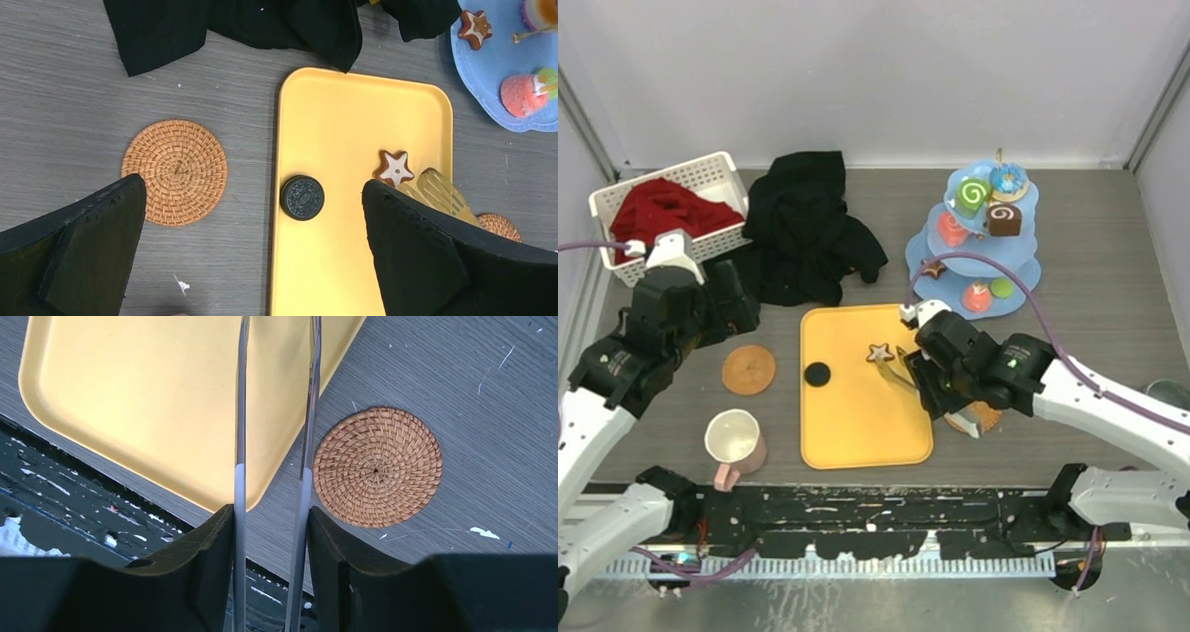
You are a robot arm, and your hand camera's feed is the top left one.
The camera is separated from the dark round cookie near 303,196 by 0.368 m.
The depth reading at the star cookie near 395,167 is 0.411 m.
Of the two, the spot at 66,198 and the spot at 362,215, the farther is the spot at 362,215.
